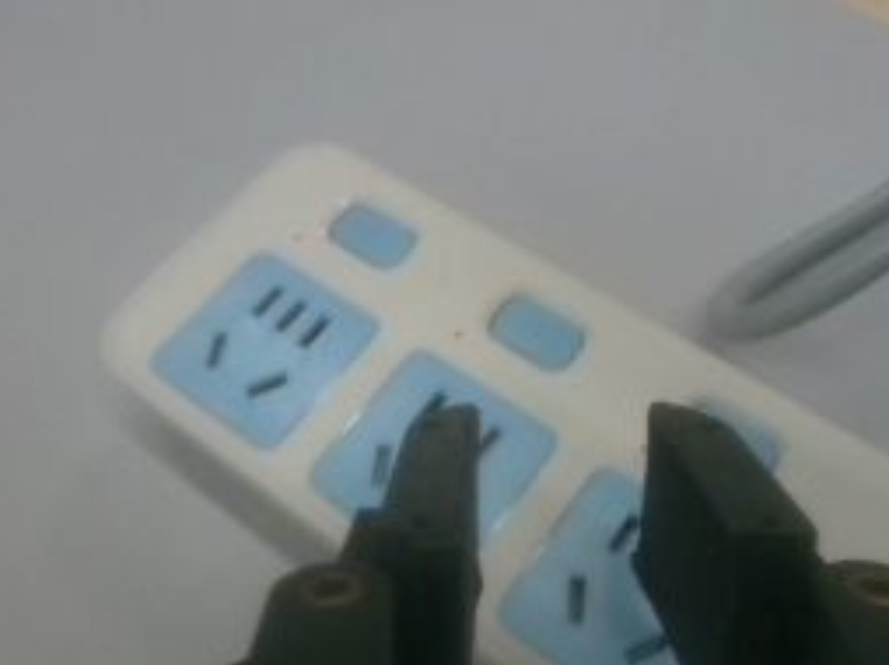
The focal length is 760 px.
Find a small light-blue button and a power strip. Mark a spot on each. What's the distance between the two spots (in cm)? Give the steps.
Small light-blue button: at (537, 330), depth ~ 14.9 cm
Power strip: at (344, 313), depth ~ 15.2 cm
Difference in the image plane ~ 3.8 cm
Depth difference = 15.2 - 14.9 = 0.3 cm
Straight-line distance = sqrt(difference in the image plane**2 + depth difference**2) = sqrt(3.8**2 + 0.3**2) = 3.8 cm
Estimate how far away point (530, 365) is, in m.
0.146
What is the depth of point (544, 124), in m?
0.211
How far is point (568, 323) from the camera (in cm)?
14.9
